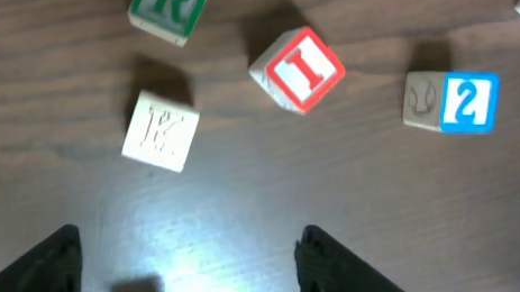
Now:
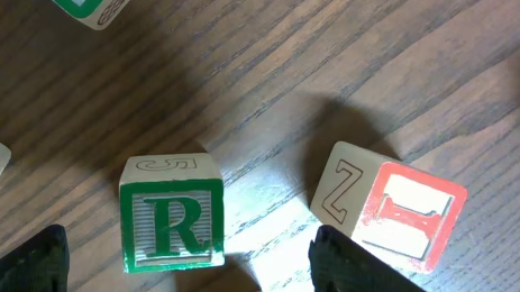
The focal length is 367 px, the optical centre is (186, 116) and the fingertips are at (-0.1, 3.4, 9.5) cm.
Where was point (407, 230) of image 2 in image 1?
[301, 77]
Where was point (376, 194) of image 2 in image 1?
[293, 46]
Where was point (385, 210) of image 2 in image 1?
[294, 58]
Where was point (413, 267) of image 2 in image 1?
[295, 104]
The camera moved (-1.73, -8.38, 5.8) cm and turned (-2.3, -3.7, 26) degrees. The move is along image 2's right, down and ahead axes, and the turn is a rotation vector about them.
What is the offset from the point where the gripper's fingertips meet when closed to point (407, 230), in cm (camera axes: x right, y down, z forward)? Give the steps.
In image 1: (301, 77)
Lens distortion: small
With the camera's turn undone = (301, 77) rotated by (2.3, 3.7, -26) degrees = (295, 8)
Shift in y = 8 - 230 = -222 px
Pixels from centre = 8 - 116 = -108 px
Depth = (focal length * move down - pixels from centre * move ahead) / shift = (367 * (-8.38) - (-108) * 5.8) / (-222) = (-3075.46 - (-626.4)) / (-222) = -2449.06 / (-222) = 11.0 cm
Right of the camera = (x - centre x) * depth / focal length = (407 - 186) * 11.0 / 367 = 6.6 cm
Down from the camera = (y - centre y) * depth / focal length = (230 - 116) * 11.0 / 367 = 3.4 cm
Offset = (right, down, depth) - fingertips = (6.6, 3.4, 11.0) - (-0.1, 3.4, 9.5) = (6.7, 0.0, 1.5) cm
If I closed now, would that point be between the fingertips? no
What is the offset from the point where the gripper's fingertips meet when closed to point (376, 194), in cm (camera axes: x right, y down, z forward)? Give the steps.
In image 1: (293, 46)
Lens distortion: small
With the camera's turn undone = (293, 46) rotated by (2.3, 3.7, -26) degrees = (273, -17)
Shift in y = -17 - 194 = -211 px
Pixels from centre = -17 - 116 = -133 px
Depth = (focal length * move down - pixels from centre * move ahead) / shift = (367 * (-8.38) - (-133) * 5.8) / (-211) = (-3075.46 - (-771.4)) / (-211) = -2304.06 / (-211) = 10.9 cm
Right of the camera = (x - centre x) * depth / focal length = (376 - 186) * 10.9 / 367 = 5.6 cm
Down from the camera = (y - centre y) * depth / focal length = (194 - 116) * 10.9 / 367 = 2.3 cm
Offset = (right, down, depth) - fingertips = (5.6, 2.3, 10.9) - (-0.1, 3.4, 9.5) = (5.7, -1.1, 1.4) cm
If I closed now, would that point be between the fingertips? no
